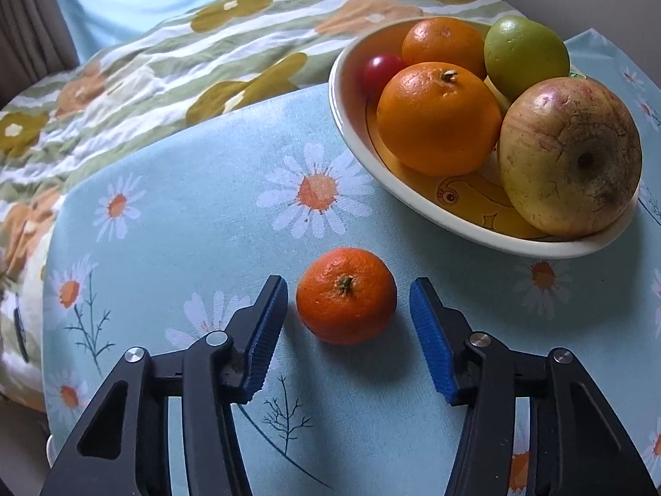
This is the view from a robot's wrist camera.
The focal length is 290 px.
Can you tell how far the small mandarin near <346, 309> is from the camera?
9.7 cm.

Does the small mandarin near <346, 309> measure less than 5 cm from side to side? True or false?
True.

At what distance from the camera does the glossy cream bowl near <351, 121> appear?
13.5 cm.

